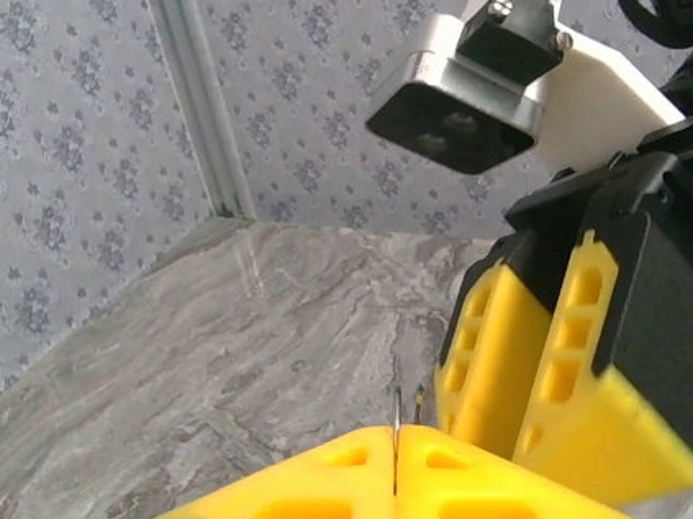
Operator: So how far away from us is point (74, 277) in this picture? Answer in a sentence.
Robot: Looking through the camera, point (74, 277) is about 0.723 metres away.
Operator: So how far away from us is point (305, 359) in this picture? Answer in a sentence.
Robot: Looking through the camera, point (305, 359) is about 0.589 metres away.
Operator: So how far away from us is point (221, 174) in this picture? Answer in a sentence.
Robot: Looking through the camera, point (221, 174) is about 0.898 metres away.
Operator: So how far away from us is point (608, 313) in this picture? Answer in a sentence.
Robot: Looking through the camera, point (608, 313) is about 0.138 metres away.
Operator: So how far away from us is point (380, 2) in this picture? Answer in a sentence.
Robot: Looking through the camera, point (380, 2) is about 0.683 metres away.
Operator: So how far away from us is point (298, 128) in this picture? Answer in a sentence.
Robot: Looking through the camera, point (298, 128) is about 0.824 metres away.
